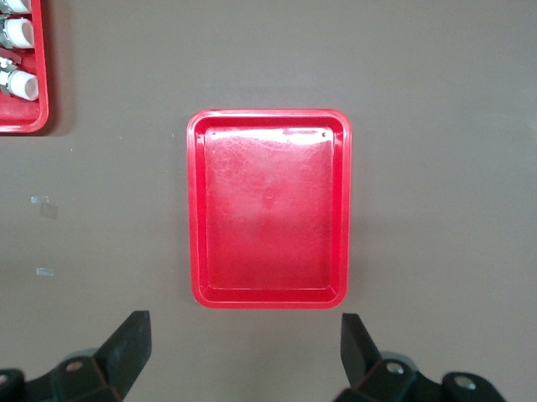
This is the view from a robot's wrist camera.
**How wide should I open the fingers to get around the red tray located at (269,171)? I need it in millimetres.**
263

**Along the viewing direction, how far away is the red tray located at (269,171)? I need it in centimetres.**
55.4

